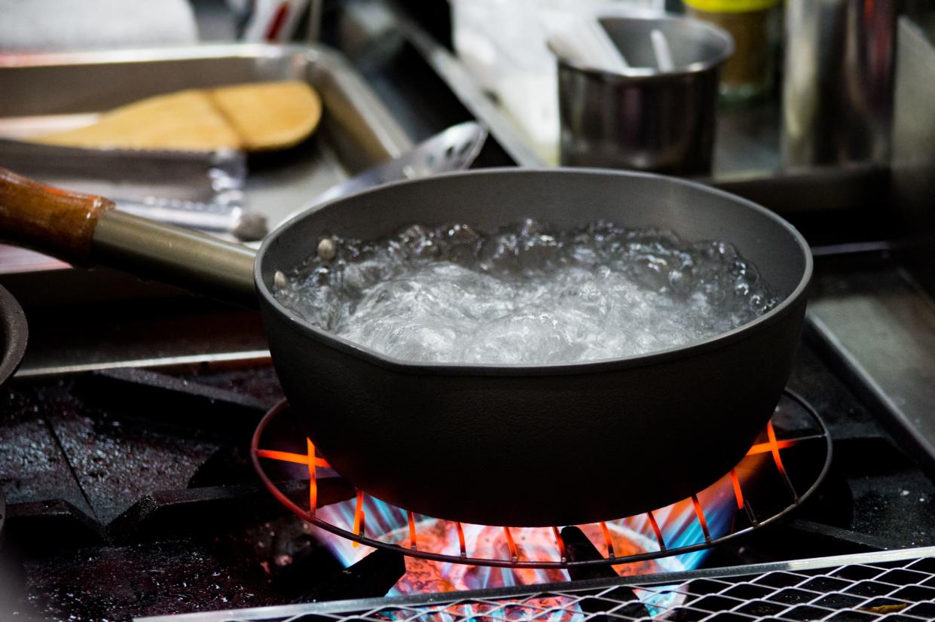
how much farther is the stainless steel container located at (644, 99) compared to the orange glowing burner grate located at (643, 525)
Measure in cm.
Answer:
How much farther the stainless steel container located at (644, 99) is than the orange glowing burner grate located at (643, 525) from the camera: 16.7cm.
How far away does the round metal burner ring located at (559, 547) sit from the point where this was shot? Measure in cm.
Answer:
The round metal burner ring located at (559, 547) appears at a camera distance of 63.6cm.
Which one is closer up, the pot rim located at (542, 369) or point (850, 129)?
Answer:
Of the pot rim located at (542, 369) and point (850, 129), nearest the camera position is the pot rim located at (542, 369).
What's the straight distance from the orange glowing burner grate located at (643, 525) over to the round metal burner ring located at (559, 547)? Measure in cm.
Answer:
The estimated distance from the round metal burner ring located at (559, 547) to the orange glowing burner grate located at (643, 525) is 7.3cm.
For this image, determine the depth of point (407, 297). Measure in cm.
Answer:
The distance between the lens and point (407, 297) is 65.8cm.
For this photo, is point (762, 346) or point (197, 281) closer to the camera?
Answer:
Comparing point (762, 346) with point (197, 281), the nearer to the camera is point (762, 346).
